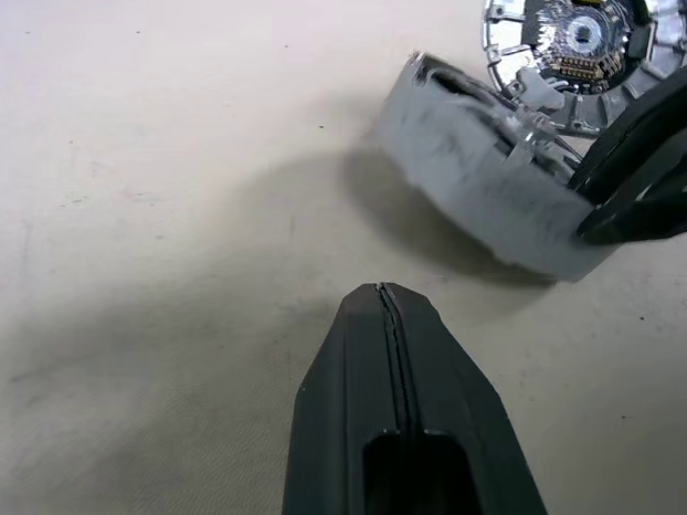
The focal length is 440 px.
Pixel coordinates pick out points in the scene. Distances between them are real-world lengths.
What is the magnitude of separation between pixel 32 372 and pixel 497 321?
5.20 inches

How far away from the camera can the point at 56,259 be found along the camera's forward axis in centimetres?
13.6

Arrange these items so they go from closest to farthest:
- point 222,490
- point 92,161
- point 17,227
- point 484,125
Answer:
point 222,490
point 484,125
point 17,227
point 92,161

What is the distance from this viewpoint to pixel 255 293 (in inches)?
5.29

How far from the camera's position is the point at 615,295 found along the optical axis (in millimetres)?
153

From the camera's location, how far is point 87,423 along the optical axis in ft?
0.339

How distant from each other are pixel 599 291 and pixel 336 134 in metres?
0.122

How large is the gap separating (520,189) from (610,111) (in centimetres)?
7.3

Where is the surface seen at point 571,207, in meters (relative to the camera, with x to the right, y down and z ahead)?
(0.062, -0.014, 0.119)

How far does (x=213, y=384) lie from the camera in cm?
11.3

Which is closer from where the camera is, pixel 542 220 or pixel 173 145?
pixel 542 220

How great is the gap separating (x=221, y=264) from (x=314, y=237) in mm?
33

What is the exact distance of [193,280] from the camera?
13.5 centimetres

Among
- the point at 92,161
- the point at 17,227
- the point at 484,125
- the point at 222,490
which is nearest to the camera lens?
the point at 222,490

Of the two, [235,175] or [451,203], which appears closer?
[451,203]

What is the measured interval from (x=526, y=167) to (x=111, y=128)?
0.166 metres

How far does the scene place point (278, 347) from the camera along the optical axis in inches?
4.82

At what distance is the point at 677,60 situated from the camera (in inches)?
5.99

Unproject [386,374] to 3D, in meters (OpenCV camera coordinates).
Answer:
(0.006, 0.017, 0.064)

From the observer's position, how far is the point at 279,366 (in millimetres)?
119

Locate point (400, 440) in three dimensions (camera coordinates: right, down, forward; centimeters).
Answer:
(0.8, 2.5, 5.8)

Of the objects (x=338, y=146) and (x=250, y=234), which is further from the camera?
(x=338, y=146)

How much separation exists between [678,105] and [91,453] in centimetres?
16.8
